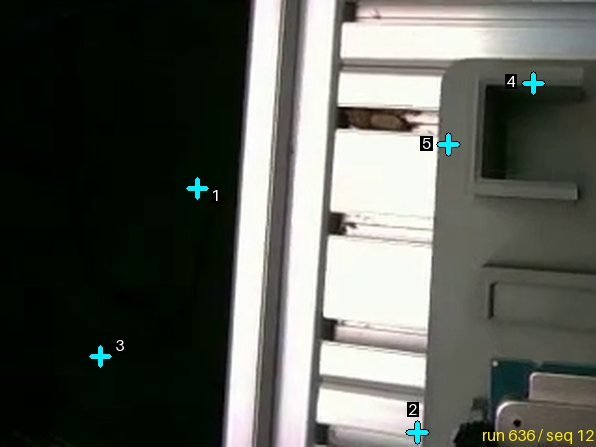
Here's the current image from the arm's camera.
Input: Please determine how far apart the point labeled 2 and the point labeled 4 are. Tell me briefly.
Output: It's about 0.134 metres.
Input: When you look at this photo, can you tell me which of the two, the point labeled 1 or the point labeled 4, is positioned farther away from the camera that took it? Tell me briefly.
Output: Farther: the point labeled 1
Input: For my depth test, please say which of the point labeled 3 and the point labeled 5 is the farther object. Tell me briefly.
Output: The point labeled 3.
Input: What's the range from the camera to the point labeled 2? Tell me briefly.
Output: 0.271 metres or so.
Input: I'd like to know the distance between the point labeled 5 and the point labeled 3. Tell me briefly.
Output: approx 1.116 metres
